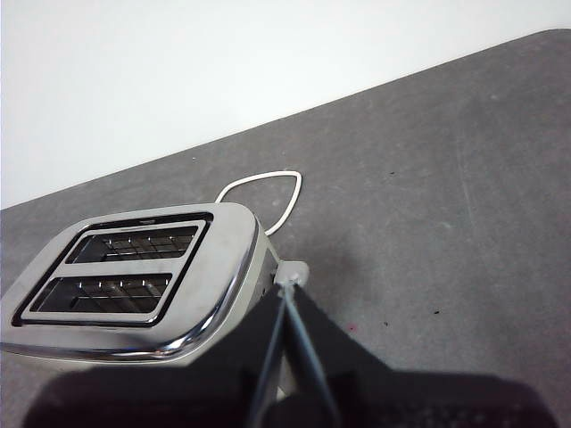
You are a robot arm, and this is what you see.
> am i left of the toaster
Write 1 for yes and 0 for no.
0
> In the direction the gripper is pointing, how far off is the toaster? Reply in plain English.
It's 0.183 meters.
